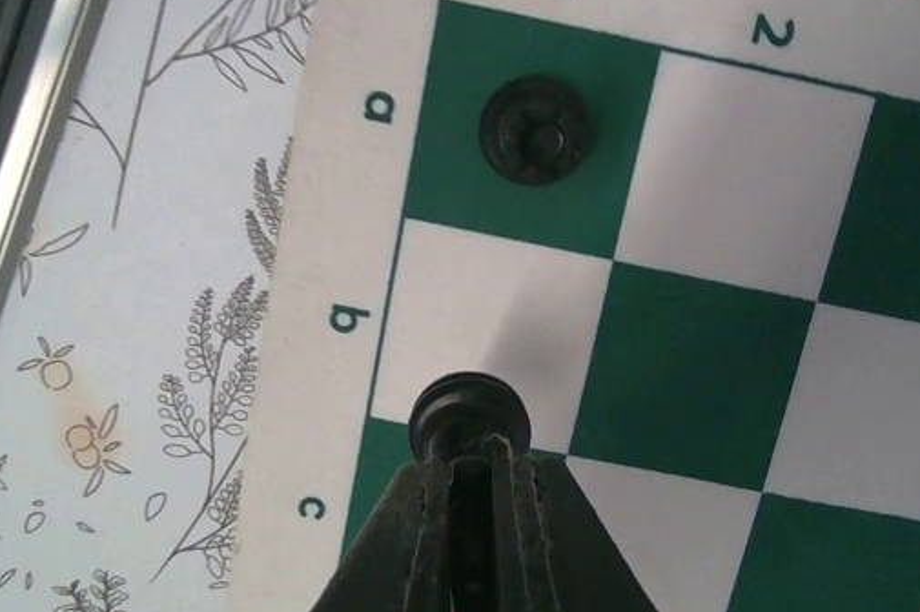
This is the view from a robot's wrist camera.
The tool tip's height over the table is 4.7 cm.
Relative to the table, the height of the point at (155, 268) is 0.0 cm.
